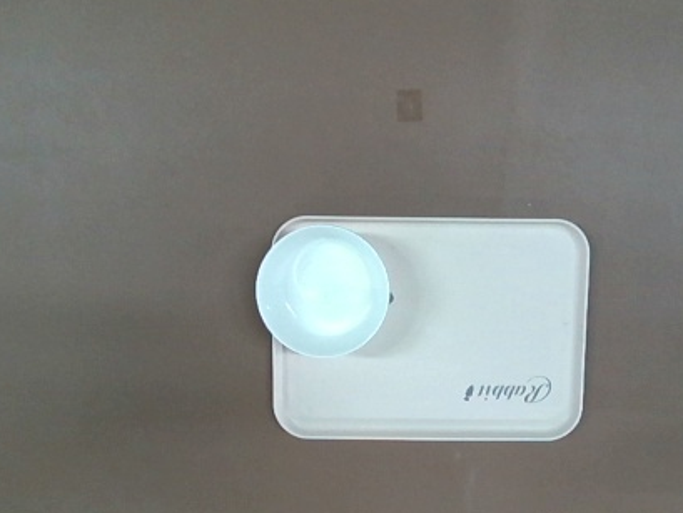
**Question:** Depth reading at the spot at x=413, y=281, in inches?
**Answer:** around 24.7 inches

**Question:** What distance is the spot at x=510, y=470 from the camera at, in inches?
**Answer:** around 25.0 inches

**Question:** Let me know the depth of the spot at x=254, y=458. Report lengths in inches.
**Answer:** around 25.7 inches

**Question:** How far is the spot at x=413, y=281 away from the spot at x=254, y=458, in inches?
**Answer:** around 9.5 inches

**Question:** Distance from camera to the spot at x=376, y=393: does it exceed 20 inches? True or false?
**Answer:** true

